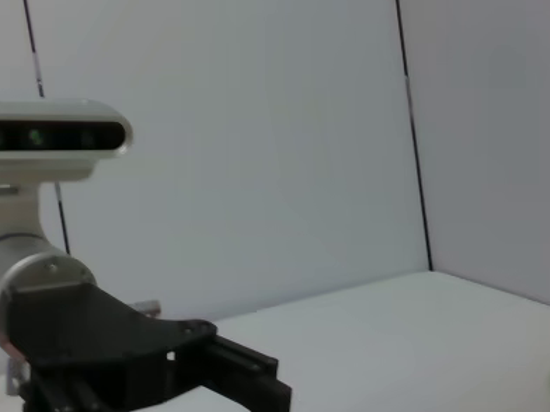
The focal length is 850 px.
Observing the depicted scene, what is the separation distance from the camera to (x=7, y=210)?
0.463m

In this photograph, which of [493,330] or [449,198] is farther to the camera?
[449,198]

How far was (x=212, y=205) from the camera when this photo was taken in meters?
0.911

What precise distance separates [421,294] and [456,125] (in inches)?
7.19

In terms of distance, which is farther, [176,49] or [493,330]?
[176,49]

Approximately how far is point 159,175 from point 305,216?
171 mm

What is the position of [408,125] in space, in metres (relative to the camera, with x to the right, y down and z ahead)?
(0.154, -0.093, 0.974)

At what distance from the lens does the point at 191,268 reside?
0.912 meters

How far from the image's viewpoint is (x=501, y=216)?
855 mm

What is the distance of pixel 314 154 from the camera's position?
942 mm

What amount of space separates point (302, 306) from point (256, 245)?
3.23 inches

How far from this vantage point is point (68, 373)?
1.174ft

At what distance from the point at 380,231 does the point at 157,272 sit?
26.0 centimetres

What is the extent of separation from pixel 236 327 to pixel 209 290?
0.061 m

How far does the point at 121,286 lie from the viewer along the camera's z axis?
2.923 feet

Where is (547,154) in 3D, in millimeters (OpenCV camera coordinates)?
(244, -46, 766)

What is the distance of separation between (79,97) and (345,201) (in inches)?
12.40

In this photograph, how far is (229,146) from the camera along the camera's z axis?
91.0 cm

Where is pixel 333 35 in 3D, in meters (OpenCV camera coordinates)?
(0.065, -0.189, 0.934)

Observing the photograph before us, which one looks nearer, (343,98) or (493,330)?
(493,330)

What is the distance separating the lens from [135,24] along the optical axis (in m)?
0.866
